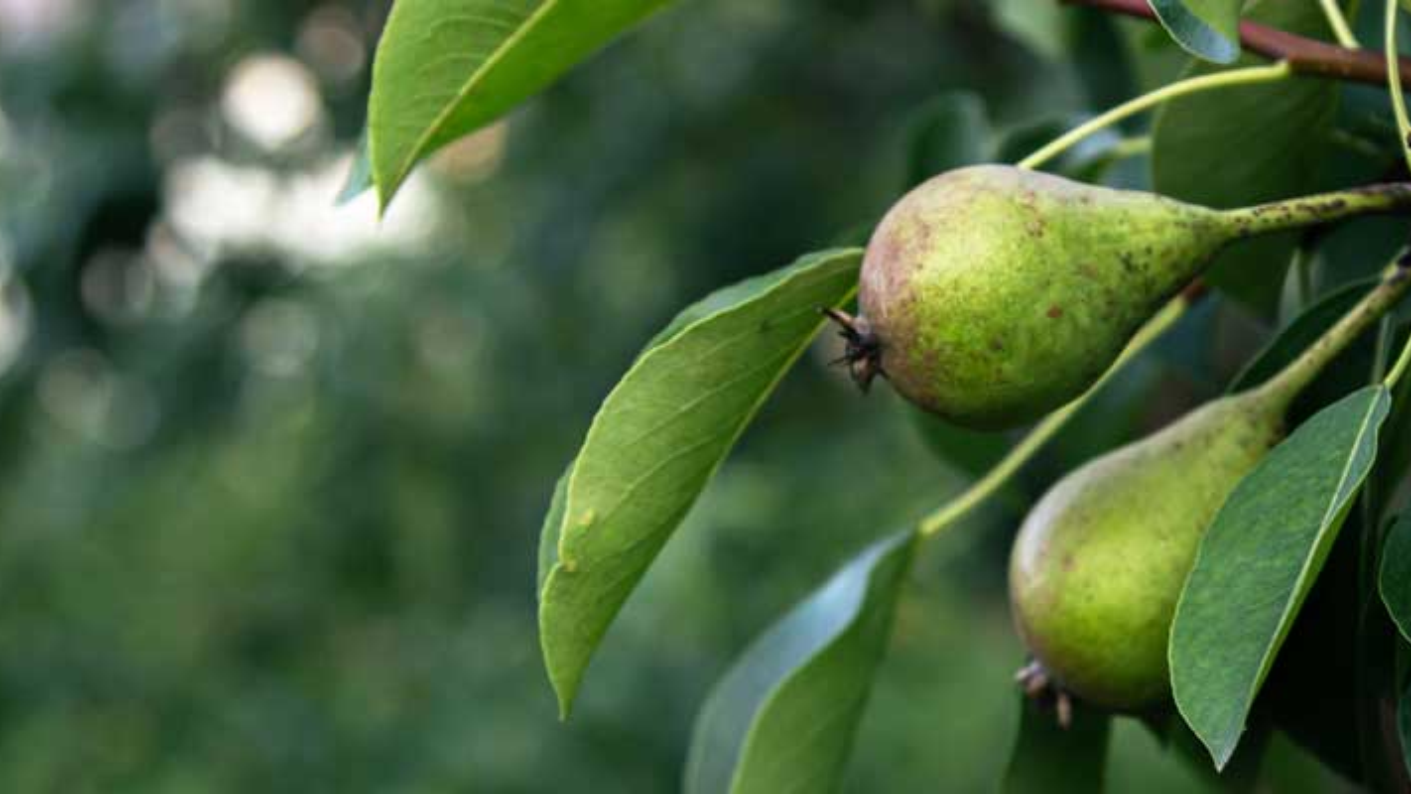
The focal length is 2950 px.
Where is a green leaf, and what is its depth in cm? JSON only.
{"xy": [667, 445], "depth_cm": 42.2}
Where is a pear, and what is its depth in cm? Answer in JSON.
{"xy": [1036, 284], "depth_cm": 40.8}
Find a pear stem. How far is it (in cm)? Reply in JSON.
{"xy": [1334, 207], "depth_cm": 43.2}
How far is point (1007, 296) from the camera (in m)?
0.41
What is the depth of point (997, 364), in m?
0.41
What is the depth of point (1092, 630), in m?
0.44
